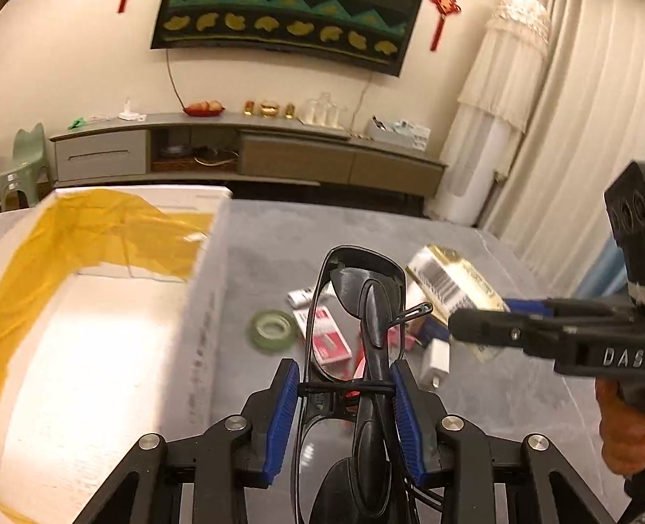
Prompt: Let me know the depth of point (496, 168).
Response: 1593 mm

Prompt: Estimate the distance that separates point (522, 280) and point (164, 213).
Response: 642 mm

Prompt: Does point (426, 213) fall at a range of less than 800 mm from the camera? Answer yes or no.
Response: no

Prompt: distance from camera to point (522, 280)?
Response: 523 mm

Prompt: Depth comparison between point (164, 213) and point (275, 52): which is farther?
Response: point (275, 52)

